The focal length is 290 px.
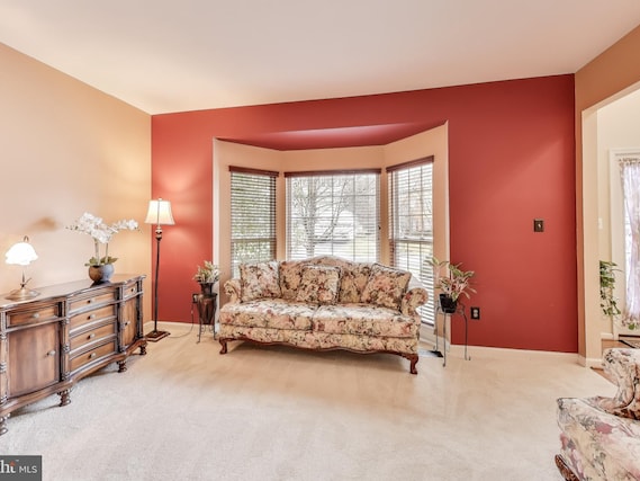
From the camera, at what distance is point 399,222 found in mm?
3776

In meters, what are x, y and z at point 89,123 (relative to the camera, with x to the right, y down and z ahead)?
(-2.43, -1.23, 3.11)

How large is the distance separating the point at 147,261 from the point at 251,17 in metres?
3.12

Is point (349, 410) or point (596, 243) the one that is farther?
point (596, 243)

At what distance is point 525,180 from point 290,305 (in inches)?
108

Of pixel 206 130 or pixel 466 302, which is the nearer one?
pixel 466 302

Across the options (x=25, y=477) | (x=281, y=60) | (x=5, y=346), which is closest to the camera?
(x=25, y=477)

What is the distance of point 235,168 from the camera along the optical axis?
386cm

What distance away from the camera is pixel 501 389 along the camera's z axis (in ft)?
7.72

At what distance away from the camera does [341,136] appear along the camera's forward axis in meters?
3.62

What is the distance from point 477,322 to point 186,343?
10.6ft

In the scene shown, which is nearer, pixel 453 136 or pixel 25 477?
pixel 25 477

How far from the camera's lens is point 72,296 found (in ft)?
7.54

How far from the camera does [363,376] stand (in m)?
2.58

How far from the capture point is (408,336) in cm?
265

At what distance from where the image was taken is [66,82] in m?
2.89

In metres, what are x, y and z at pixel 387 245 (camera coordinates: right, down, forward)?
(0.91, 0.06, 3.90)

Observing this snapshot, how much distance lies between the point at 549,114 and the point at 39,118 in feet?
15.8

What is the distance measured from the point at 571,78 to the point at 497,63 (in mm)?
859

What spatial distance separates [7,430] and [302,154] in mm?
3758

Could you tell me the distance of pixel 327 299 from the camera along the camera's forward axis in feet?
10.6

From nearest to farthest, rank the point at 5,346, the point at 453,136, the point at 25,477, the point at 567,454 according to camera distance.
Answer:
the point at 567,454 < the point at 25,477 < the point at 5,346 < the point at 453,136

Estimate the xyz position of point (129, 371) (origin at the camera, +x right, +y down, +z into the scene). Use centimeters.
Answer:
(-175, 120, 272)
